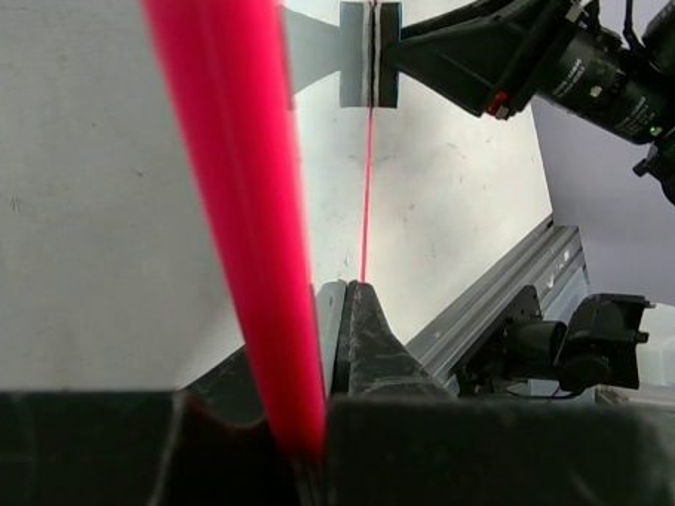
Operator: depth of the spot at pixel <346, 54>
[inches]
Robot: Looking through the camera, the spot at pixel <346, 54> is about 16.1 in away.
Operator: what depth is the spot at pixel <635, 398> at
[inches]
Robot: The distance between the camera and the spot at pixel <635, 398> comes out to 34.2 in.
Operator: Estimate the camera's range to the spot at pixel <119, 296>. [inches]
Robot: The depth of the spot at pixel <119, 296> is 12.1 in.
Operator: The spot at pixel <8, 229> is how far from the camera, in inches?
Robot: Measured from the camera, the spot at pixel <8, 229> is 10.6 in away.
Operator: What's the distance from my viewpoint to the spot at pixel <469, 382>, in inches?
Robot: The distance between the camera and the spot at pixel <469, 382> comes out to 22.6 in.
Operator: does the spot at pixel <353, 392> exceed 6 in in distance from the camera
Robot: Nope.
Operator: I'm checking: the spot at pixel <462, 362> further than 13 in from the camera?
Robot: Yep.
